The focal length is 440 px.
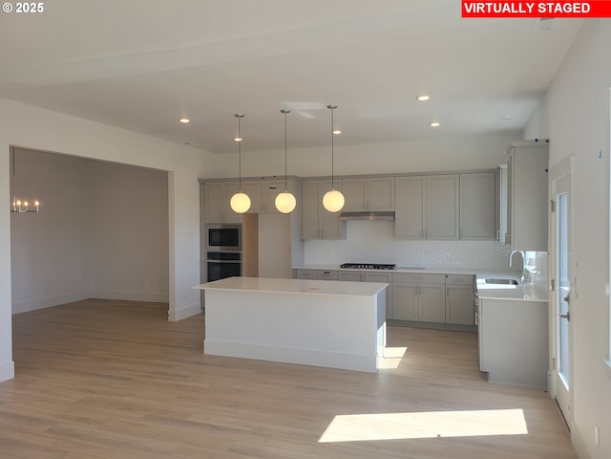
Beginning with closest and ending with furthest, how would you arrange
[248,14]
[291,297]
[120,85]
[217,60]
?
[248,14]
[217,60]
[120,85]
[291,297]

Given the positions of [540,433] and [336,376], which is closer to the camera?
[540,433]

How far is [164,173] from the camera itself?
8656 mm

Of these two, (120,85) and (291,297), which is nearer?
(120,85)

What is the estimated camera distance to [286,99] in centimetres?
472

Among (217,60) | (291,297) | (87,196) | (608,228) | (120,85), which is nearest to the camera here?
(608,228)

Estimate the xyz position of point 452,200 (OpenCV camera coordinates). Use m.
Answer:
(2.22, -0.44, 6.66)

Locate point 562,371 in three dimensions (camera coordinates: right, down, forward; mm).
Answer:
(2185, 1204, 3734)

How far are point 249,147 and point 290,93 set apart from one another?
3273 millimetres

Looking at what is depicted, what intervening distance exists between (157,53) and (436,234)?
4767mm

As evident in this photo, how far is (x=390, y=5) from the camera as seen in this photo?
2.81 meters

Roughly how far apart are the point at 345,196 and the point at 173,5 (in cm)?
472

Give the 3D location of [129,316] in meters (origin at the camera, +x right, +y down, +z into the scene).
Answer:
(-3.07, 1.50, 7.65)

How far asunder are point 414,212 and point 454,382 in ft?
10.1

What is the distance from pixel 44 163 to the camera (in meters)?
8.45

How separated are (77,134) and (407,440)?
5002 mm

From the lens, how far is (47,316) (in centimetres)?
756

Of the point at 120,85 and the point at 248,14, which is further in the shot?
the point at 120,85

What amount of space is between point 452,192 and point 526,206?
2430 millimetres

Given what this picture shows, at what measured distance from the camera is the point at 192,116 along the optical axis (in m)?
5.38

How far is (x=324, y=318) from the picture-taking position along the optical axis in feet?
16.1

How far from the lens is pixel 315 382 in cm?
439

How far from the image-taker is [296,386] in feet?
14.0
